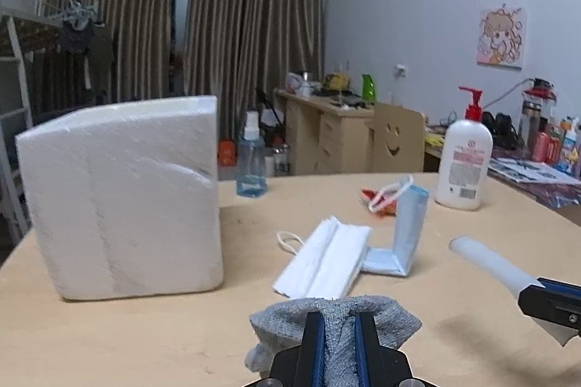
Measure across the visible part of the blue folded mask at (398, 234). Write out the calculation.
Real size ~ 9.5 cm
Edge pixels: (382, 274), (420, 186)
Size in the image = sqrt((420 - 382)**2 + (274 - 186)**2) = 96 px
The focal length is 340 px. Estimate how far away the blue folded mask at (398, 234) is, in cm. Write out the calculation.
Depth = focal length * real size / size in the image = 340 * 9.5 / 96 = 33.6 cm
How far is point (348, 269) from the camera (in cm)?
30.7
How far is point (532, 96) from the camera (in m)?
1.012
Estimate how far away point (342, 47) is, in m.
2.856
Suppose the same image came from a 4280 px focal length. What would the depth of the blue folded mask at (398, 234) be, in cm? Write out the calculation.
Depth = focal length * real size / size in the image = 4280 * 9.5 / 96 = 423.5 cm
